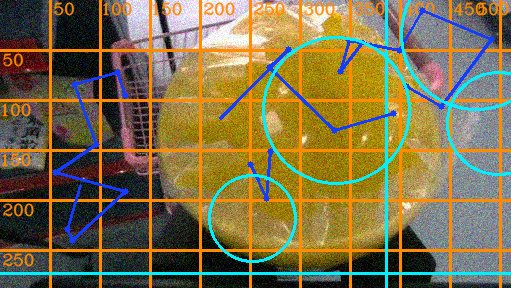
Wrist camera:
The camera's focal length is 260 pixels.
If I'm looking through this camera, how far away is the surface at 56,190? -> 3.3 ft
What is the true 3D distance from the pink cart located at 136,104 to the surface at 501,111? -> 7.9 ft
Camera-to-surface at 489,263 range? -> 4.5 ft
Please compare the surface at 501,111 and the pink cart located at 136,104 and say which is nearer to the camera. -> The pink cart located at 136,104
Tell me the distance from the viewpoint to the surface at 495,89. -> 6.5 ft
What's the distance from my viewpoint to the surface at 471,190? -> 5.0 ft
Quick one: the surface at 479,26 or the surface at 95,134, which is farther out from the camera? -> The surface at 479,26
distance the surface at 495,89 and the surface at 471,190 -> 3.3 ft
